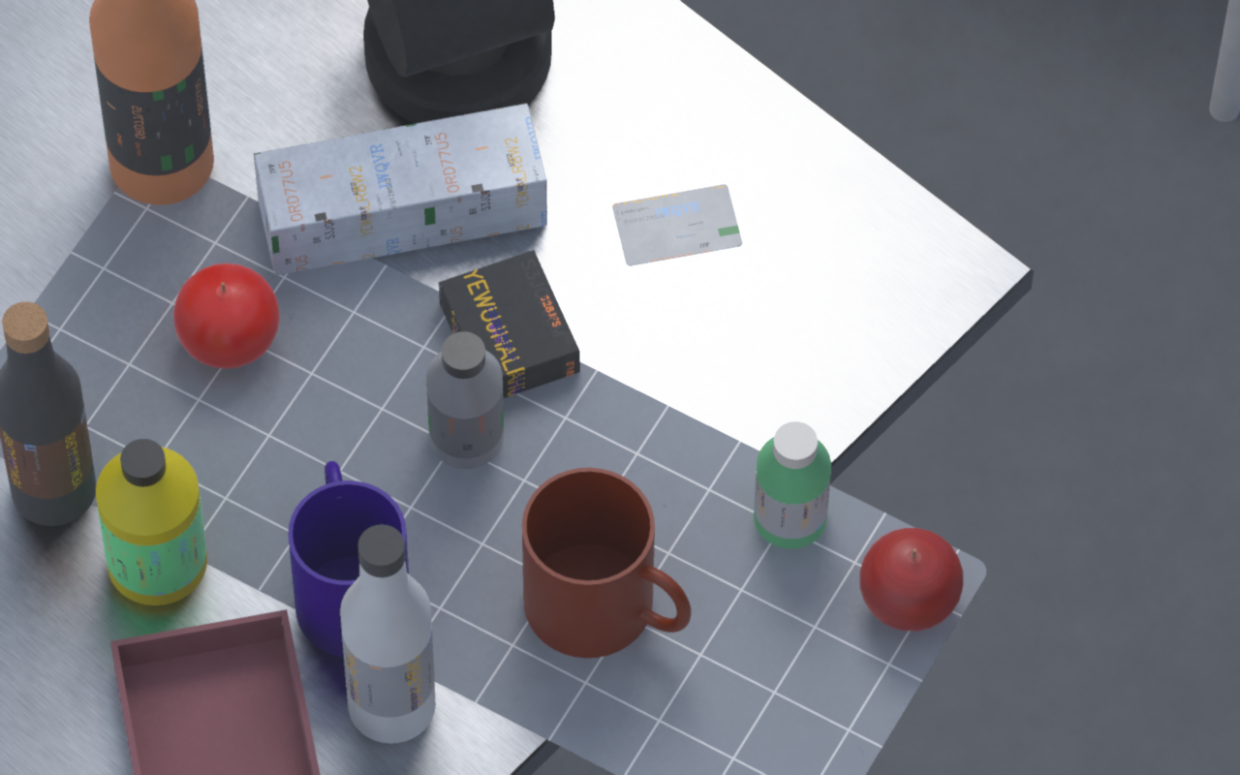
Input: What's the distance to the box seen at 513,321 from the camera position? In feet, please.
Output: 13 feet
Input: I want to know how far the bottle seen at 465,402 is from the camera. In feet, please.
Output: 12 feet
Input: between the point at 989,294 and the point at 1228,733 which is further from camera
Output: The point at 1228,733
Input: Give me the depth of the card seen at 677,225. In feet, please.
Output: 13 feet
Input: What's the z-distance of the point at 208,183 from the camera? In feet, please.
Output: 13 feet
